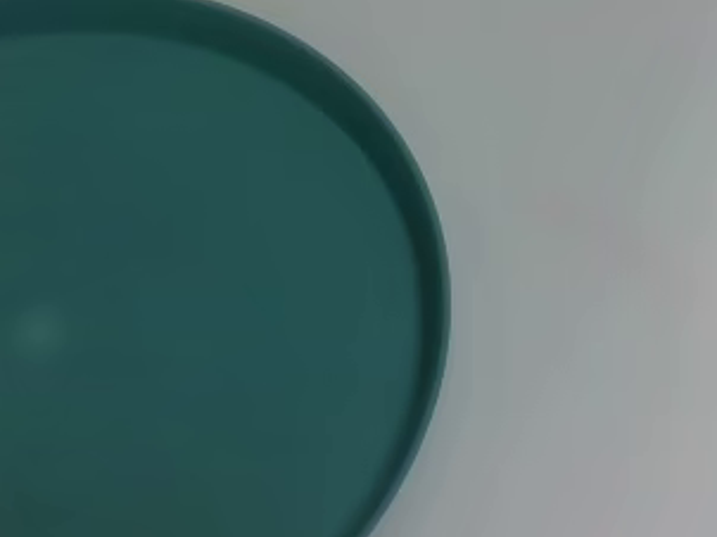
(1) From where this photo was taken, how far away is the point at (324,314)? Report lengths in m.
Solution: about 0.403 m
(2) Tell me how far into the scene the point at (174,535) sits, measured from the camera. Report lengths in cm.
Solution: about 36.9 cm
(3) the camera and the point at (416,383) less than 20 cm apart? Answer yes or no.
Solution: no
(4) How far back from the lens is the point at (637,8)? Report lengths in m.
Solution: about 0.476 m
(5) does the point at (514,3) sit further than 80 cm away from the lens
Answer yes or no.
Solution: no
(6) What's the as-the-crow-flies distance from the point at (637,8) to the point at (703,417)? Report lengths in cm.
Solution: about 15.3 cm
